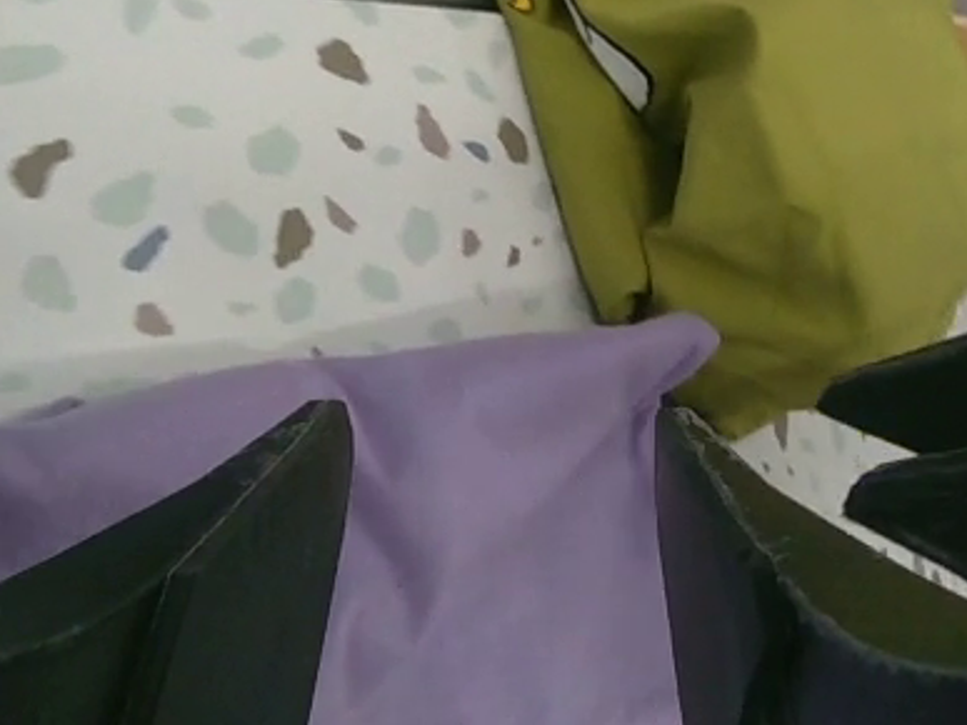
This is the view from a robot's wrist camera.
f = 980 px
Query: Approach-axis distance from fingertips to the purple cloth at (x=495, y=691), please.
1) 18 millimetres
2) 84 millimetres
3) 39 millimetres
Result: 1
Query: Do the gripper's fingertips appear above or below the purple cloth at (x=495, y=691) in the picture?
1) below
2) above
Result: 2
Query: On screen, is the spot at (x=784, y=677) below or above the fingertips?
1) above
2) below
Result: 2
